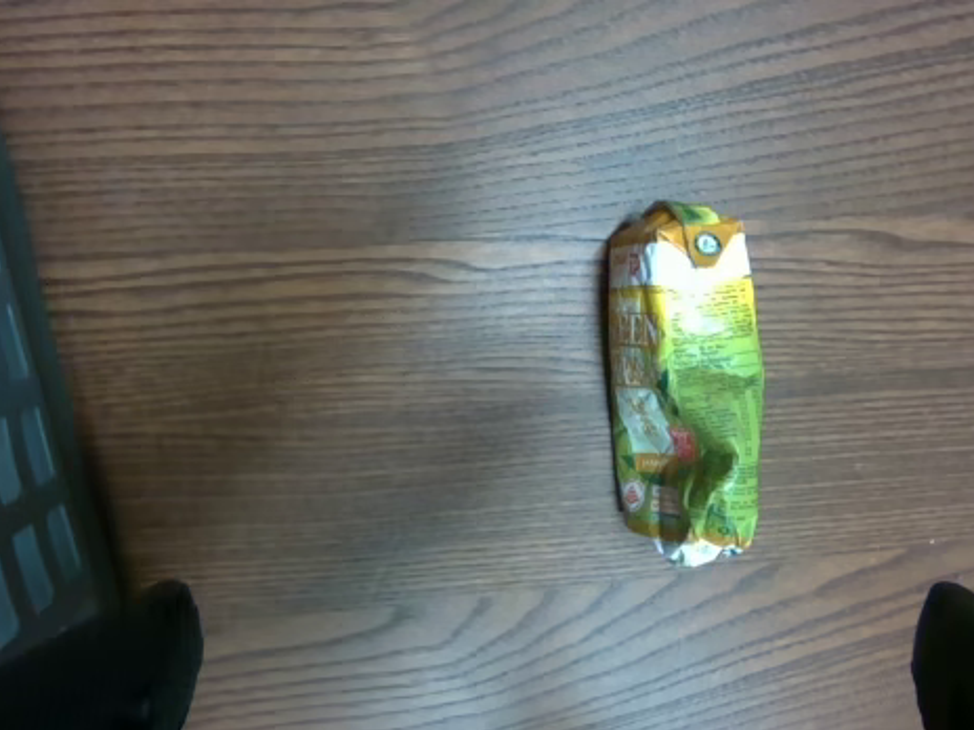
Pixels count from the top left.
Does the ray from the fingers go within 4.6 cm of the green packet at (685, 357)?
=> no
The green packet at (685, 357): still ahead of the fingertips after they advance 11 cm in the direction they face?
=> yes
